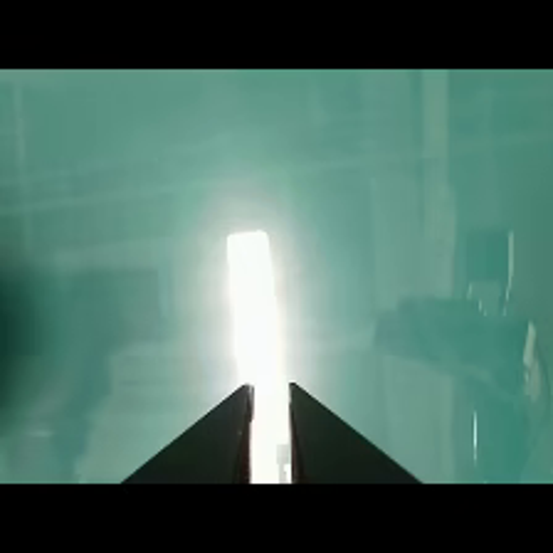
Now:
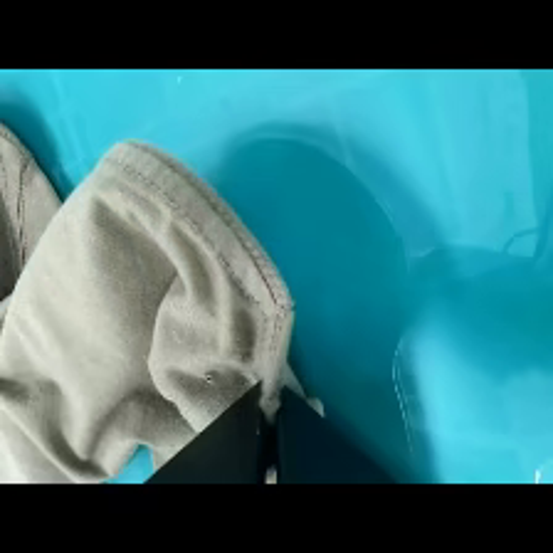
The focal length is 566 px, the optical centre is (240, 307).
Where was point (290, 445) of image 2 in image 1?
on the gripper
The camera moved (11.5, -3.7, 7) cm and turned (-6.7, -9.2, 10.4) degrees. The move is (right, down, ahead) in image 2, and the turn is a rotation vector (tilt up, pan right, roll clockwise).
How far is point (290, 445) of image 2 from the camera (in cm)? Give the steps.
In image 1: it moves with the camera, so can't triangulate
Estimated depth ≈ 12.2 cm
